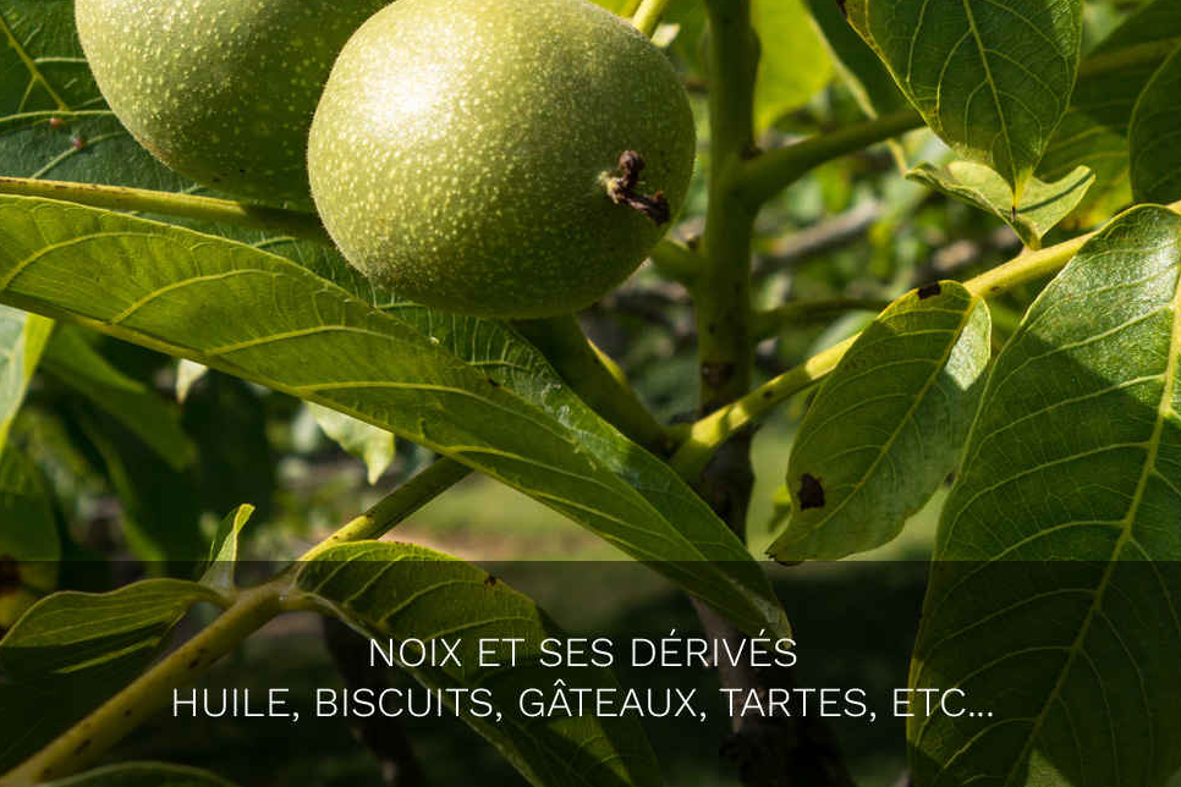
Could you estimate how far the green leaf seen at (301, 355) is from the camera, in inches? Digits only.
8.1

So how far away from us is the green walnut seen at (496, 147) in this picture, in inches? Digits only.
8.4

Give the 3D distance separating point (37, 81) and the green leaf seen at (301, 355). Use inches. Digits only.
3.5

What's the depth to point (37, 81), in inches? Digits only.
10.7

